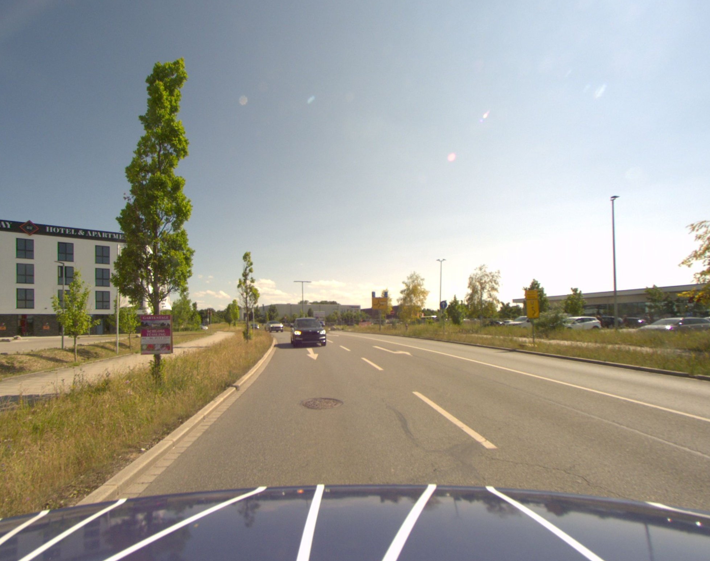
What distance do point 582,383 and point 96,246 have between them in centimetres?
5438

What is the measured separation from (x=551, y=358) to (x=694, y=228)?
8.48 metres

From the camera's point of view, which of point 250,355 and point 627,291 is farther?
point 627,291

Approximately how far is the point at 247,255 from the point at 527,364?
15.3 m

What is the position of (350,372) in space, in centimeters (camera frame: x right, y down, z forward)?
(-15, 281, 982)

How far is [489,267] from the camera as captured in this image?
32294 mm

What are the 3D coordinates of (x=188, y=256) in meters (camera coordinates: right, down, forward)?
(-3.82, -0.55, 7.28)

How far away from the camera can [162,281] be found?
649 centimetres

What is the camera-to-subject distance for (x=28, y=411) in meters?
4.42

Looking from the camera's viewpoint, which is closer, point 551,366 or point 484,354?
point 551,366

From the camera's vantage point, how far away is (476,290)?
32012mm

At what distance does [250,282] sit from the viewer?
19346mm

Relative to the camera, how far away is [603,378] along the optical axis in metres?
9.23

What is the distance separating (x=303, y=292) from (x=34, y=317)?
34749 mm

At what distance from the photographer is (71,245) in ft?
136

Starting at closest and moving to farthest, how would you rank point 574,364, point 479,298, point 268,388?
point 268,388 < point 574,364 < point 479,298

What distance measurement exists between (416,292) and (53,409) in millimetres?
42607

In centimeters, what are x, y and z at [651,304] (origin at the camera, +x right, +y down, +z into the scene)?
(4553, 418, 5621)

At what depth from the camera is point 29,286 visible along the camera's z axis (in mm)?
37946

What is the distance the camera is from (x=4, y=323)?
3592 centimetres

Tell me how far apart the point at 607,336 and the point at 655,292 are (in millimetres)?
50885

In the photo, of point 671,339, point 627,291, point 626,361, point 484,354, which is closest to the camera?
point 626,361

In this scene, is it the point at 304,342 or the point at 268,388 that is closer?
the point at 268,388
